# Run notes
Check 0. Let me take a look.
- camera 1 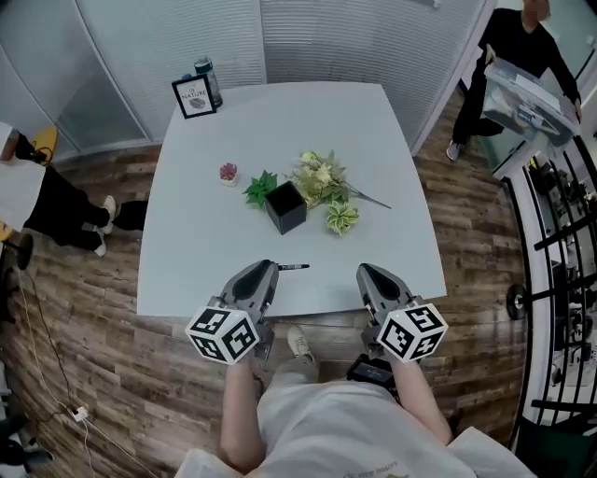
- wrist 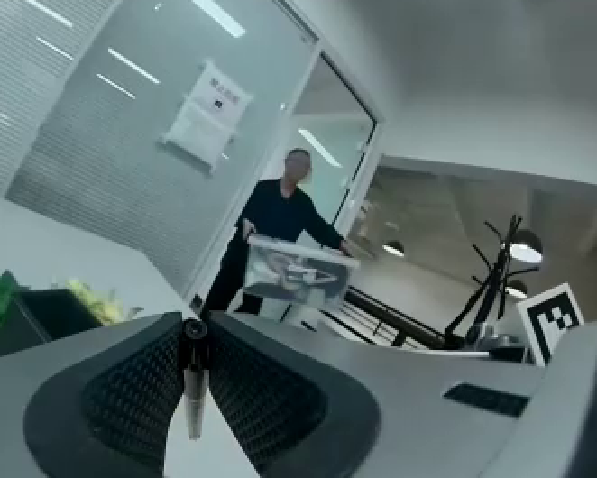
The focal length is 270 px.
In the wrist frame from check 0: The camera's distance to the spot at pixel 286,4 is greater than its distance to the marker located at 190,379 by 1210 millimetres.
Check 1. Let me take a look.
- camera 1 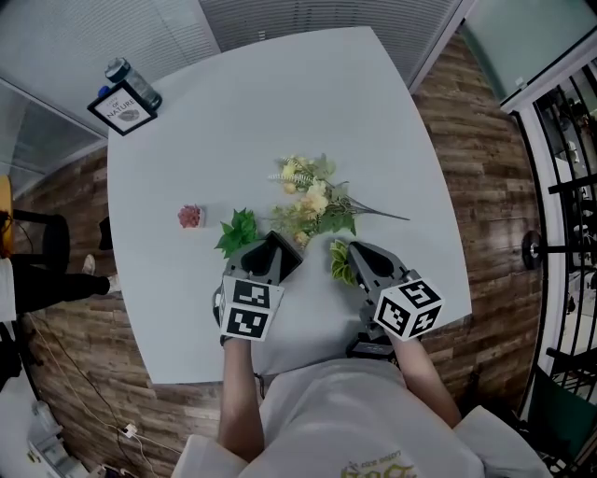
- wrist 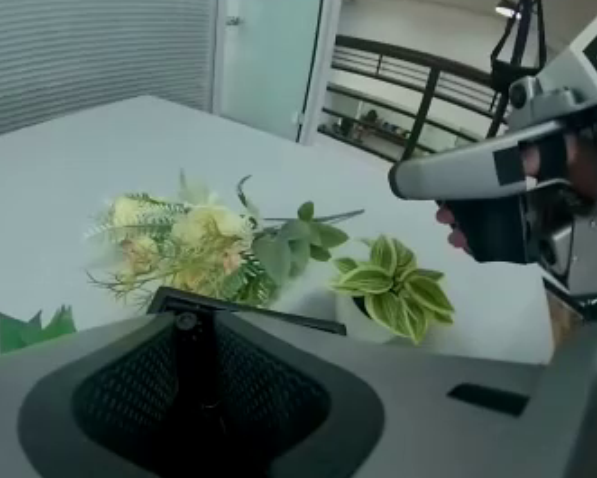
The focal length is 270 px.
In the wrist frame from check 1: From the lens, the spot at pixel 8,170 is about 271 millimetres away.
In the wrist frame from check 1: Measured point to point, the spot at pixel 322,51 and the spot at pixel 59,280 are 1967 millimetres apart.
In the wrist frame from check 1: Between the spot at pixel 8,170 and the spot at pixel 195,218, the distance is 405 millimetres.
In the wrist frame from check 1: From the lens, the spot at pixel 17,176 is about 272 millimetres away.
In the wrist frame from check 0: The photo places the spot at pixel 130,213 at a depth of 1102 millimetres.
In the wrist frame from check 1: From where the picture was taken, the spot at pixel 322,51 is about 1621 millimetres away.
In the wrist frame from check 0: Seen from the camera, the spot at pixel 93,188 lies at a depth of 936 millimetres.
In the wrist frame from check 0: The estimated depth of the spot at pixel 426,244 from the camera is 5916 millimetres.
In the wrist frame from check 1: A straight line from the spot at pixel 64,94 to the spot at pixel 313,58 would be 1605 millimetres long.
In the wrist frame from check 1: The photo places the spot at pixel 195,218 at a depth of 208 millimetres.
